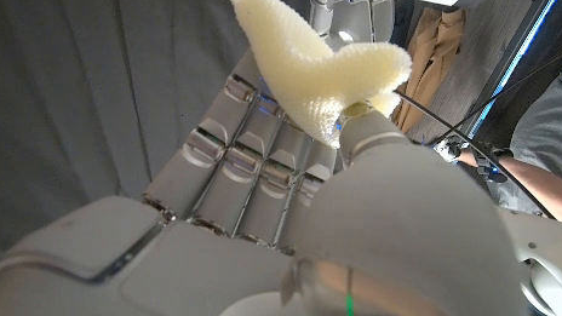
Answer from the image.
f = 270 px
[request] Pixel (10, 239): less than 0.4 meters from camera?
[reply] no
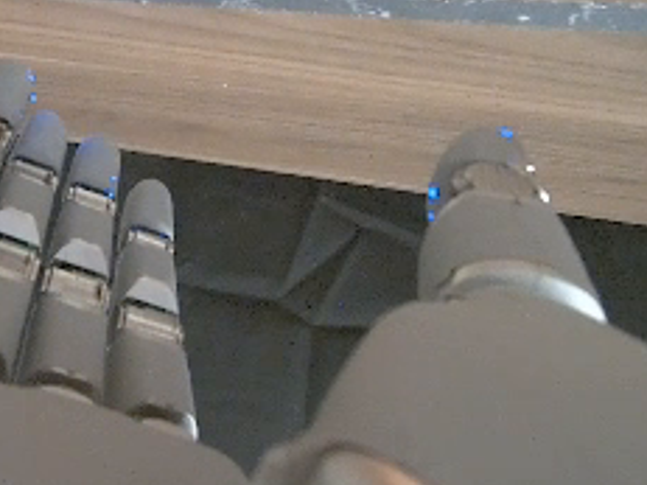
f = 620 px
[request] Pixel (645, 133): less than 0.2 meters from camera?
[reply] no
